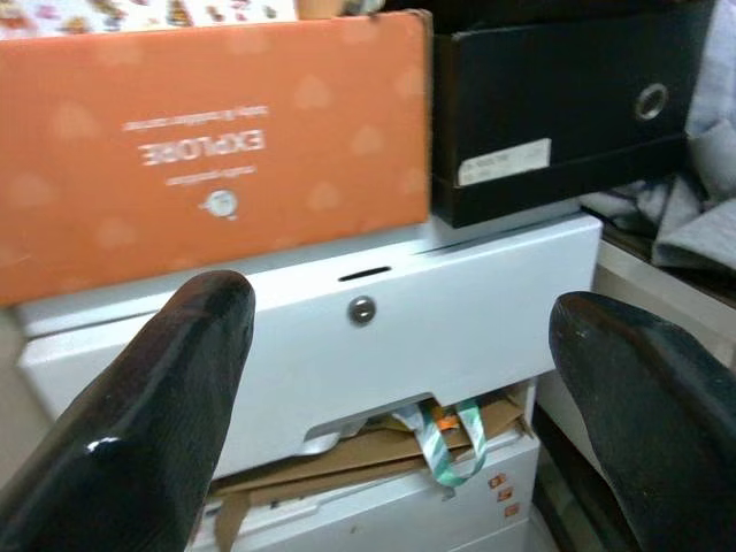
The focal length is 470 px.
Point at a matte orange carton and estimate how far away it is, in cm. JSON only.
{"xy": [220, 138], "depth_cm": 25.5}
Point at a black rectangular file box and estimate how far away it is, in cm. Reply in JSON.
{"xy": [564, 104], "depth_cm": 29.9}
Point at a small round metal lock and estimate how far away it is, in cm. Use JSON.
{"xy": [362, 308], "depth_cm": 32.3}
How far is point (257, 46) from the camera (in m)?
0.24
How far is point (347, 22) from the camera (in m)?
0.24
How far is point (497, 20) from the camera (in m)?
0.27
